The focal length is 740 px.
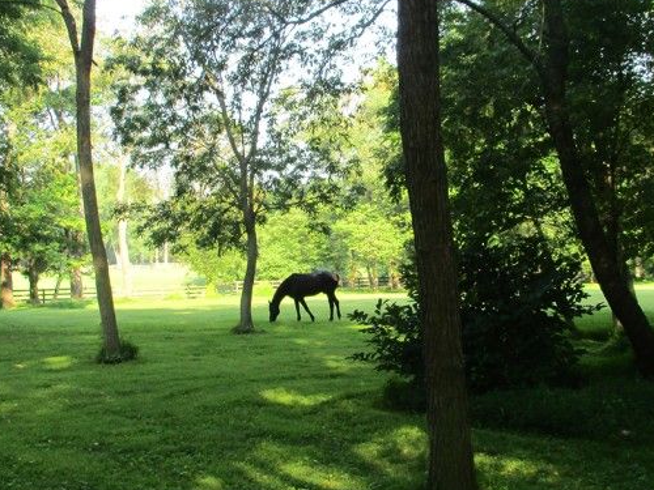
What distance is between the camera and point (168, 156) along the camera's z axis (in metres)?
22.9

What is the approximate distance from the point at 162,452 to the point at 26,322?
2366cm

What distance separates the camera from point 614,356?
12.6 meters

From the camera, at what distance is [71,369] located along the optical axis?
15.0 m

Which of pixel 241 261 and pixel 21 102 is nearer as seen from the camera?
pixel 21 102

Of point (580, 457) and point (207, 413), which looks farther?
point (207, 413)

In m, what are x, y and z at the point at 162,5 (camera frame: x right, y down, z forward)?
(-4.85, -7.07, 21.63)

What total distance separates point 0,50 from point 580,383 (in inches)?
746

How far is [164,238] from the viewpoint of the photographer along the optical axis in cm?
2316

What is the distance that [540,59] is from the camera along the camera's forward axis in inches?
387

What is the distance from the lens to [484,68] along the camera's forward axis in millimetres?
11463

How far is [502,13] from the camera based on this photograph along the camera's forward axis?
12.6m

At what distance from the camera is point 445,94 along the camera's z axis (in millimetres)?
12083

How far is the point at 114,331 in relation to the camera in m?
16.0

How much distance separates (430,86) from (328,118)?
55.3 feet

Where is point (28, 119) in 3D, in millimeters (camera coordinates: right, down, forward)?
(-17345, -7296, 42745)

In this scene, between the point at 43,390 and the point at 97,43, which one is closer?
the point at 43,390

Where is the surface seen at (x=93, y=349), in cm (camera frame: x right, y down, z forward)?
(-574, 256, 1837)

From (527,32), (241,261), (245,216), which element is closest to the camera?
(527,32)

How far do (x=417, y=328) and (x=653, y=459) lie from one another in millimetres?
3224

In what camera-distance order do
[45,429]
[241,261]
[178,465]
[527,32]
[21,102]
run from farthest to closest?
[241,261] → [21,102] → [527,32] → [45,429] → [178,465]

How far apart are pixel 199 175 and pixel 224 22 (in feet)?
46.4

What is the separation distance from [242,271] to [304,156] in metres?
33.4
